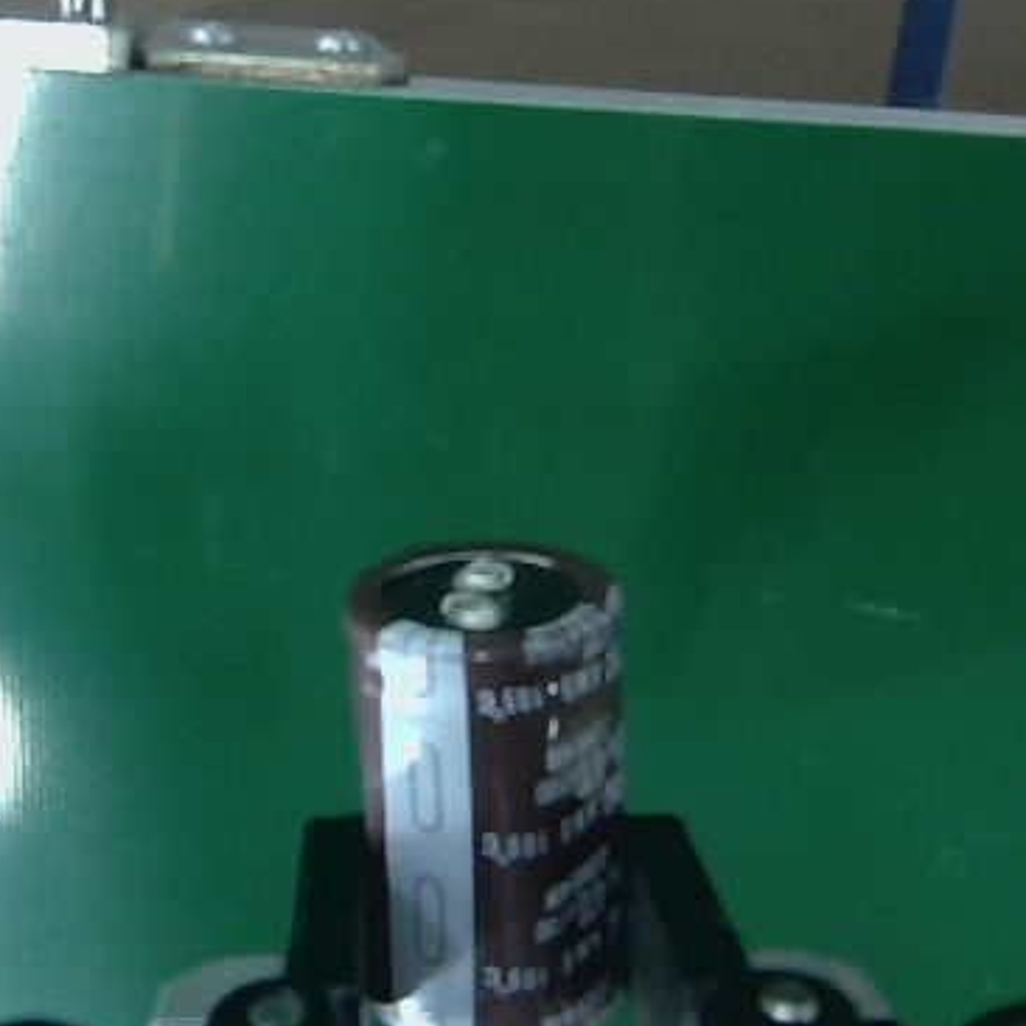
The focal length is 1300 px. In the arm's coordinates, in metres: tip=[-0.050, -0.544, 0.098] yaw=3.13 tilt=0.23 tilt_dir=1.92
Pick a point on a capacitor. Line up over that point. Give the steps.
Capacitor: at (483, 646)
Spot straight below the gripper: (489, 899)
Offset right in the picture: about -0.005 m
Offset up in the picture: about 0.045 m
Picture right, in the arm's axes = (cos(yaw), sin(yaw)) = (cos(3.13), sin(3.13)) = (-1.000, 0.012)
Picture up, in the arm's axes = (-sin(yaw), cos(yaw)) = (-0.012, -1.000)
Move = offset right * picture right + offset up * picture up = -0.005 * (-1.000, 0.012) + 0.045 * (-0.012, -1.000) = (0.004, -0.045) m
Target = tip + move = (-0.050, -0.544) + (0.004, -0.045) = (-0.046, -0.589) m
Distance to move = sqrt(0.004^2 + (-0.045)^2) = 0.045 m
Already lined up (within 0.02 m)? 0.045 >= 0.02, so no
